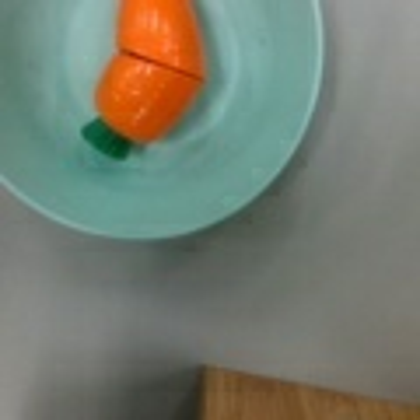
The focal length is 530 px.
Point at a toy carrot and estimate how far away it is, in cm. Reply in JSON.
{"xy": [148, 75], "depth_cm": 19.6}
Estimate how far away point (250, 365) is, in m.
0.264
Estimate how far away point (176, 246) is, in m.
0.249
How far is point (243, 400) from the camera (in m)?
0.245
